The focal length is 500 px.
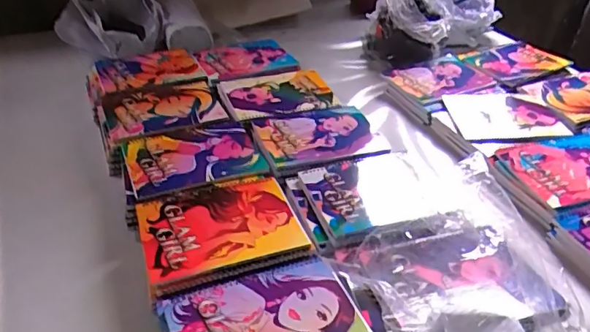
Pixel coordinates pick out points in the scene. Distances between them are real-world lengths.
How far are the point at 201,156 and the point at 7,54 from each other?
712 mm

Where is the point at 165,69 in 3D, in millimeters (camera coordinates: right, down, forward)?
(-261, -195, 1013)

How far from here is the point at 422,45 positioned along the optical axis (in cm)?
112.7

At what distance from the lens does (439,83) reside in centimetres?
103.6

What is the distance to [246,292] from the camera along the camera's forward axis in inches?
22.63

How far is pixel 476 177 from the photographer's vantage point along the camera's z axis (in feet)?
1.671

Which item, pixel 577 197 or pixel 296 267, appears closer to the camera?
pixel 296 267

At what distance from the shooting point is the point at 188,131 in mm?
827

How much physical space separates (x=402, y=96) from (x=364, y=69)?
0.428 ft

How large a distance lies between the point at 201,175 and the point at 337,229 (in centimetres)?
22.5

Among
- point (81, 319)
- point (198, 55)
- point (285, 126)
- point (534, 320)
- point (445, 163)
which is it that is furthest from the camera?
point (198, 55)

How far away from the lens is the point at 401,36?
1.084 m

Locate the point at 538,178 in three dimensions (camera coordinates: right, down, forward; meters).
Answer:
(0.382, 0.019, 0.791)

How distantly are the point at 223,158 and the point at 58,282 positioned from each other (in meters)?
0.286

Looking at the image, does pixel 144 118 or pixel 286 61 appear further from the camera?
pixel 286 61

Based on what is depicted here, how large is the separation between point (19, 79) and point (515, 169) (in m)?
1.093

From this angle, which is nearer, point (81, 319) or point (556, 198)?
point (81, 319)

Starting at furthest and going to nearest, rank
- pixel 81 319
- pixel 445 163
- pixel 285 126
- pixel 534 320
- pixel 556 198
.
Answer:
pixel 445 163, pixel 285 126, pixel 556 198, pixel 81 319, pixel 534 320

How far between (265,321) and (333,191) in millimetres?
240

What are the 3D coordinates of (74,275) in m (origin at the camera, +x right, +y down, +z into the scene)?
(-0.298, 0.148, 0.682)

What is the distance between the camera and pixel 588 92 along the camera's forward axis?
39.41 inches

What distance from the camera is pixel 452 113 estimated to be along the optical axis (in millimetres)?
938

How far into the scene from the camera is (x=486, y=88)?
102.1 cm
